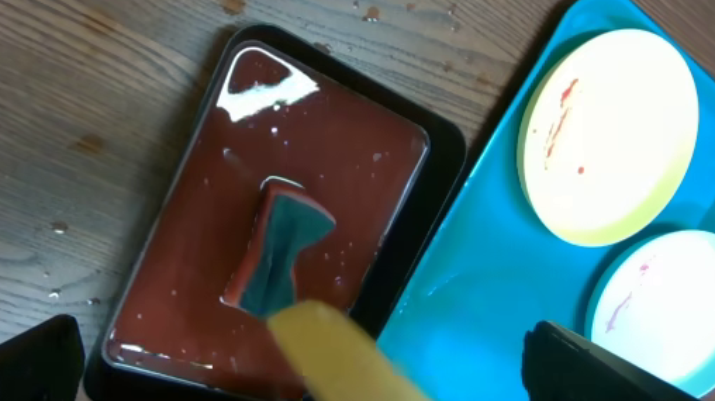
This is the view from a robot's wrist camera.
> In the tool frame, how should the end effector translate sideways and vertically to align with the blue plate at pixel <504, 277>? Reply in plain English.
In gripper coordinates, pointing the fingers straight at the blue plate at pixel <504, 277> calls for a shift of 7.1in to the right and 7.5in down.
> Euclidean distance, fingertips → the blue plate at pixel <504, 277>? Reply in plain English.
From the fingertips, the distance to the blue plate at pixel <504, 277> comes to 14.6in.
